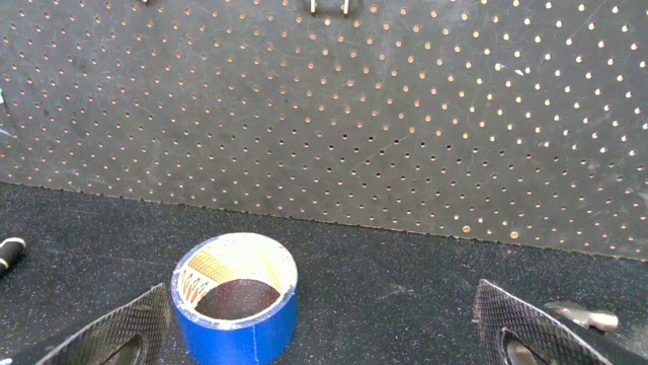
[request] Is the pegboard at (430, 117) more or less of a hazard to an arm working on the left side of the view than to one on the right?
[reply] less
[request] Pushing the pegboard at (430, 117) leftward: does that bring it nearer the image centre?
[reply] yes
